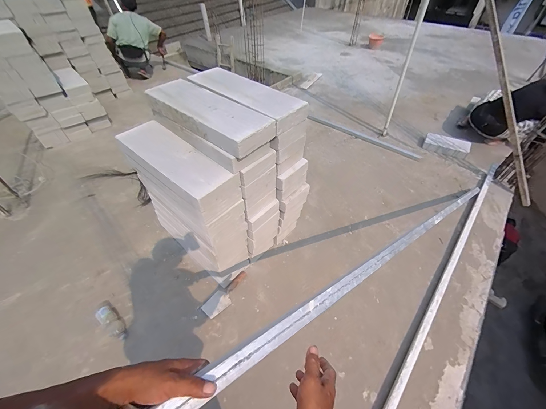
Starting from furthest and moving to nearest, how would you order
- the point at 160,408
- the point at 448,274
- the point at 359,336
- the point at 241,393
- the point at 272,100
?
the point at 448,274 > the point at 359,336 > the point at 241,393 > the point at 272,100 > the point at 160,408

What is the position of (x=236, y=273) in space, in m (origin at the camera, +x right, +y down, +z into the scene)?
(-0.214, 0.405, 1.429)

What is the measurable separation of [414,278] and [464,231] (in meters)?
0.574

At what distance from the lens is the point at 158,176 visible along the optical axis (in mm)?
1118

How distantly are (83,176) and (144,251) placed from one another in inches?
44.57

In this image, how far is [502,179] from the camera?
2014 millimetres

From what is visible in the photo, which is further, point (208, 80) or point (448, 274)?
point (448, 274)

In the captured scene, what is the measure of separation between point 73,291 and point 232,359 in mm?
1539

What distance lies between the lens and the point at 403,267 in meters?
1.482

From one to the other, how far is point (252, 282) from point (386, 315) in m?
0.760

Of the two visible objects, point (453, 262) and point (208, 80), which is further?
point (453, 262)

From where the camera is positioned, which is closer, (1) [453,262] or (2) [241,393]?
(2) [241,393]

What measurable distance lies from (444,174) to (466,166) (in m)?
0.349

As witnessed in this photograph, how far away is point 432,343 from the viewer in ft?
4.061

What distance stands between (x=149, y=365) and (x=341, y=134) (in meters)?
2.494

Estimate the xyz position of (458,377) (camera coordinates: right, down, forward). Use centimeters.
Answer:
(86.4, 80.5, 113.7)

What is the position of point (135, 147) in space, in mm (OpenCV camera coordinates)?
(-609, -253, 1078)

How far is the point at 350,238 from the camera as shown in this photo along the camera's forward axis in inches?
65.58

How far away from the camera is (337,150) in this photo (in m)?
2.327

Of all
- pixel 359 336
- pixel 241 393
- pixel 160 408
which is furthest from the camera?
pixel 359 336

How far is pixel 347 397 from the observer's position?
1.089 meters

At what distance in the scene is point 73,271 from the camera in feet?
5.013

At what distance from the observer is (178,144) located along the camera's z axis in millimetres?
1083
